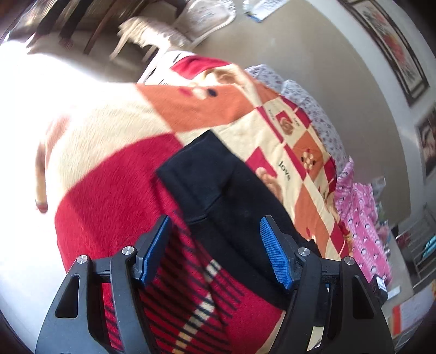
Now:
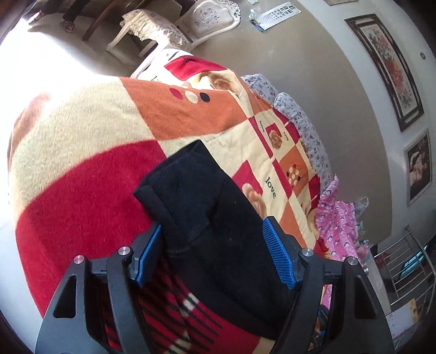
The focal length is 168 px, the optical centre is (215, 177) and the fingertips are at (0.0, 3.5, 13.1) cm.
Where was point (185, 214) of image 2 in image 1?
[201, 190]
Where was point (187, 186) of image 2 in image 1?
[201, 168]
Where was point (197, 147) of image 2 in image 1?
[208, 135]
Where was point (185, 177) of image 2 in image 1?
[199, 161]
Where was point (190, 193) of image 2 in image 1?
[204, 173]
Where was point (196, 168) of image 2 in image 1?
[208, 153]
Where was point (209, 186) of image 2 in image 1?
[221, 167]
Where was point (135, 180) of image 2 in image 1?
[159, 164]
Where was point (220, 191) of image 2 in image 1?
[232, 172]
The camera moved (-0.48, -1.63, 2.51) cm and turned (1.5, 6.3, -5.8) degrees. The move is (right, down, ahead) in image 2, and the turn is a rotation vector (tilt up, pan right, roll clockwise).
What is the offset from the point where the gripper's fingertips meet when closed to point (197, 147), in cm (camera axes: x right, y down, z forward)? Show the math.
Match in image 1: (208, 135)
Lens distortion: small
Corrected for the turn = (208, 135) rotated by (-1.5, -6.3, 5.8) degrees = (194, 138)
Parallax in y = 138 − 147 = -9 px, too small to triangulate
Depth ≈ 18.2 cm
Right of the camera = (x − centre x) × depth ÷ focal length = (197 − 215) × 18.2 ÷ 168 = -1.9 cm
Down from the camera = (y − centre y) × depth ÷ focal length = (147 − 177) × 18.2 ÷ 168 = -3.2 cm
From the fingertips = (right, down, depth) − fingertips = (-1.9, -3.2, 18.2) − (0.0, 3.5, 13.1) = (-1.9, -6.7, 5.1) cm
Would closing now pinch that exact spot? no
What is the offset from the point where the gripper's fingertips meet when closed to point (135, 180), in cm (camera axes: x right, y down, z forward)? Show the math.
Match in image 1: (159, 164)
Lens distortion: too large to triangulate
Depth ≈ 12.1 cm
Right of the camera ≈ -6.3 cm
Down from the camera ≈ 0.3 cm
From the fingertips = (right, down, depth) − fingertips = (-6.3, 0.3, 12.1) − (0.0, 3.5, 13.1) = (-6.3, -3.2, -1.0) cm
Would closing now pinch that exact spot? no
